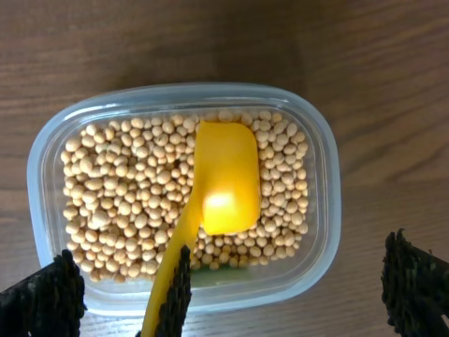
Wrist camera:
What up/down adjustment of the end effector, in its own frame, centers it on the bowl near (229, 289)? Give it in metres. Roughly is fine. 0.06m down
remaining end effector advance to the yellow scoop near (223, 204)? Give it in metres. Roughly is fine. 0.06m
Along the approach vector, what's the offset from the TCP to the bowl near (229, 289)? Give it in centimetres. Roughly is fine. 5cm
